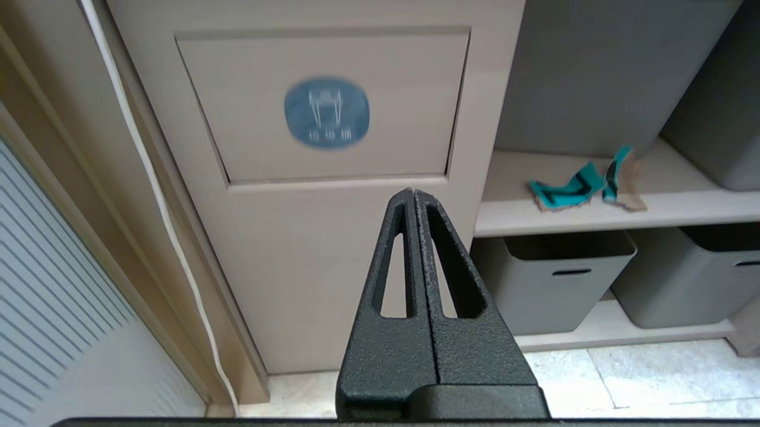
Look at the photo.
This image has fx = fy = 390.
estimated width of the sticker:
9.8 centimetres.
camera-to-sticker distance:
44.7 centimetres.
